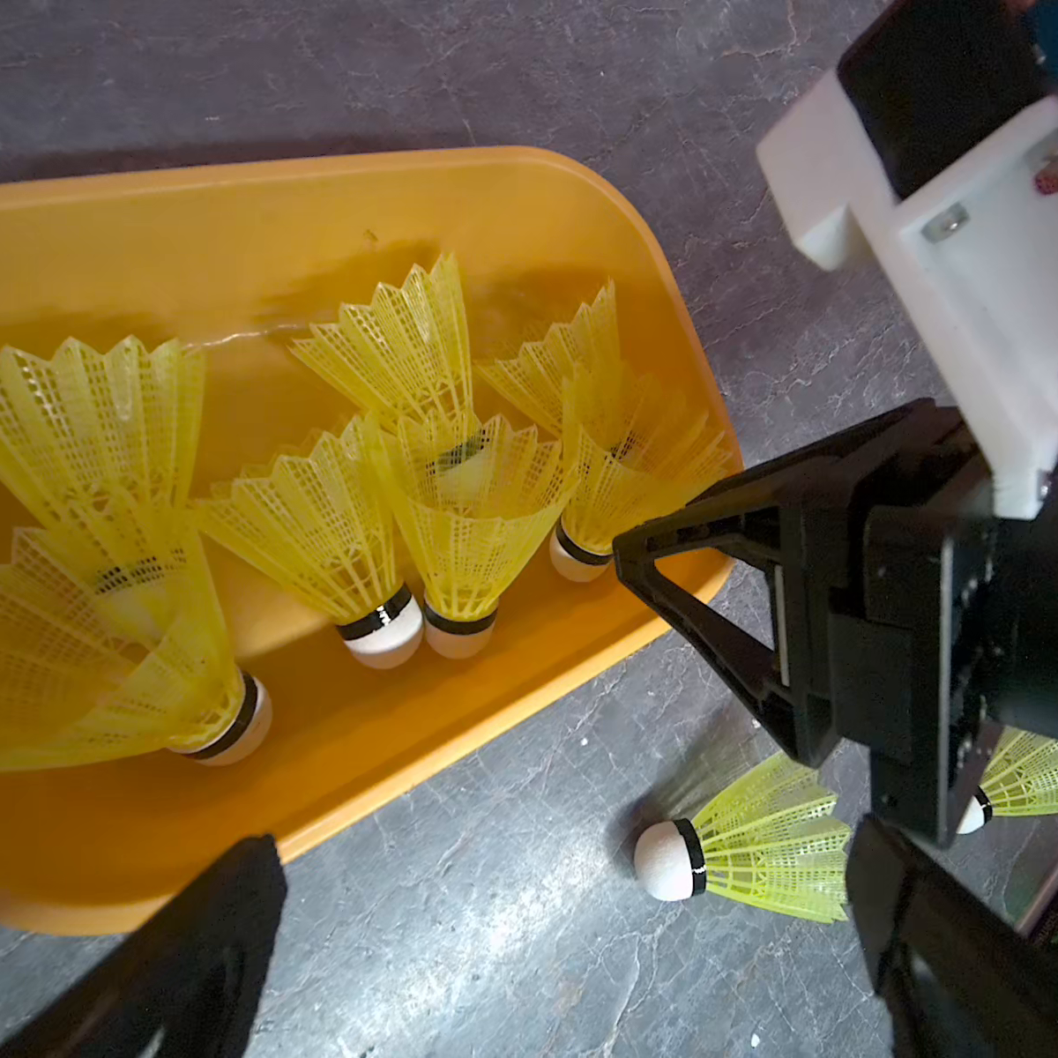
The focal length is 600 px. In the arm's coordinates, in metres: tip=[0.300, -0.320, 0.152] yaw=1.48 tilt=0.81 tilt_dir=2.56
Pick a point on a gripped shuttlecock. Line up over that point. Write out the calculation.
Gripped shuttlecock: pixel (760, 850)
Spot straight below the gripper: (444, 785)
Offset right in the image ≈ 0.136 m
Offset up in the image ≈ -0.037 m
Image right, in the arm's axes = (cos(yaw), sin(yaw)) = (cos(1.48), sin(1.48)) = (0.091, 0.996)
Image up, in the arm's axes = (-sin(yaw), cos(yaw)) = (-0.996, 0.091)
Move = offset right · image right + offset up · image up = 0.136 · (0.091, 0.996) + (-0.037) · (-0.996, 0.091) = (0.049, 0.132) m
Target = tip + move = (0.300, -0.320) + (0.049, 0.132) = (0.349, -0.188) m
Distance to move = √(0.049² + 0.132²) = 0.141 m
Already lined up (within 0.02 m)? 0.141 ≥ 0.02, so no
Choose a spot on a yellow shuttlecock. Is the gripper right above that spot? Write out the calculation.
Yellow shuttlecock: pixel (478, 490)
Spot straight below the gripper: (444, 785)
Offset right in the image ≈ 0.018 m
Offset up in the image ≈ 0.089 m
Image right, in the arm's axes = (cos(yaw), sin(yaw)) = (cos(1.48), sin(1.48)) = (0.091, 0.996)
Image up, in the arm's axes = (-sin(yaw), cos(yaw)) = (-0.996, 0.091)
Move = offset right · image right + offset up · image up = 0.018 · (0.091, 0.996) + 0.089 · (-0.996, 0.091) = (-0.087, 0.026) m
Target = tip + move = (0.300, -0.320) + (-0.087, 0.026) = (0.213, -0.294) m
Distance to move = √((-0.087)² + 0.026²) = 0.091 m
Lined up (within 0.02 m)? 0.091 ≥ 0.02, so no
